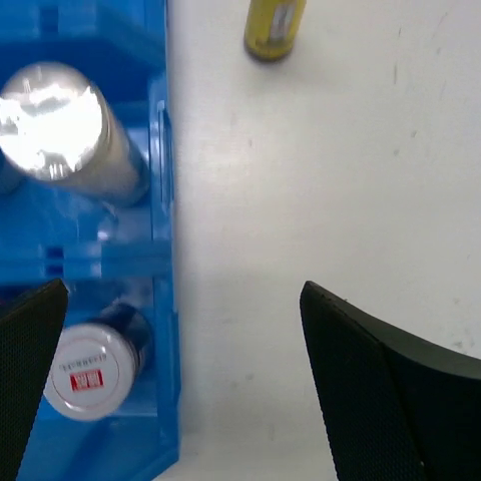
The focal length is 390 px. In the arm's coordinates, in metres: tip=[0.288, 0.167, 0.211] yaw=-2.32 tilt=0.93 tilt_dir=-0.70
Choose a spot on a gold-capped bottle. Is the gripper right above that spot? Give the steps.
Gold-capped bottle: pixel (273, 19)
Spot straight below the gripper: (205, 274)
Error right in the picture: about 0.051 m
Error up in the picture: about 0.188 m
Picture right, in the arm's axes = (cos(yaw), sin(yaw)) = (cos(-2.32), sin(-2.32)) = (-0.681, -0.732)
Picture up, in the arm's axes = (-sin(yaw), cos(yaw)) = (0.732, -0.681)
Move = error right * picture right + error up * picture up = 0.051 * (-0.681, -0.732) + 0.188 * (0.732, -0.681) = (0.103, -0.165) m
Target = tip + move = (0.288, 0.167) + (0.103, -0.165) = (0.391, 0.002) m
Length of the move = sqrt(0.103^2 + (-0.165)^2) = 0.195 m
Lined up (within 0.02 m)? 0.195 >= 0.02, so no
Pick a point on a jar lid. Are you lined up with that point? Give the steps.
Jar lid: pixel (92, 375)
Spot straight below the gripper: (205, 274)
Error right in the picture: about -0.067 m
Error up in the picture: about -0.061 m
Picture right, in the arm's axes = (cos(yaw), sin(yaw)) = (cos(-2.32), sin(-2.32)) = (-0.681, -0.732)
Picture up, in the arm's axes = (-sin(yaw), cos(yaw)) = (0.732, -0.681)
Move = error right * picture right + error up * picture up = -0.067 * (-0.681, -0.732) + (-0.061) * (0.732, -0.681) = (0.001, 0.091) m
Target = tip + move = (0.288, 0.167) + (0.001, 0.091) = (0.289, 0.258) m
Length of the move = sqrt(0.001^2 + 0.091^2) = 0.091 m
Lined up (within 0.02 m)? 0.091 >= 0.02, so no
